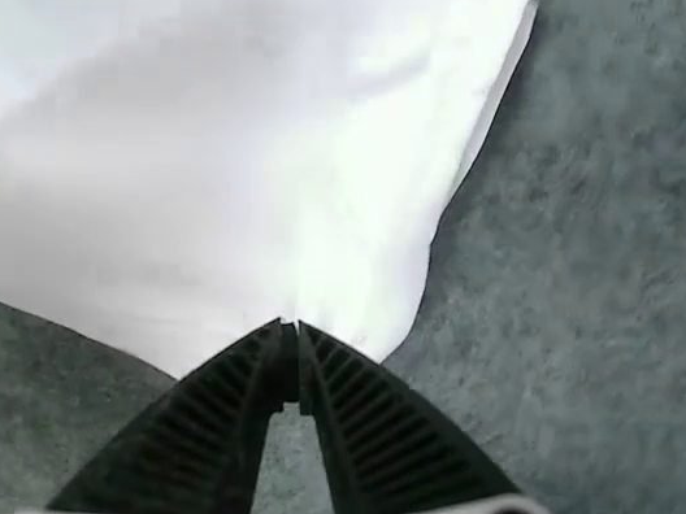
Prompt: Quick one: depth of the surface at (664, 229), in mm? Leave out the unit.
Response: 198

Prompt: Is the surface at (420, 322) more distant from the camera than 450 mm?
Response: no

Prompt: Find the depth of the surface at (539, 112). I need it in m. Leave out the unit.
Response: 0.191

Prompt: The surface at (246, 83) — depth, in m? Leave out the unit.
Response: 0.188

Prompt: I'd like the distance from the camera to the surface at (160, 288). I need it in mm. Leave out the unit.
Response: 201

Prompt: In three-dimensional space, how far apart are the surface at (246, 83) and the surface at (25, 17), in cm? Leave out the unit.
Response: 7.1

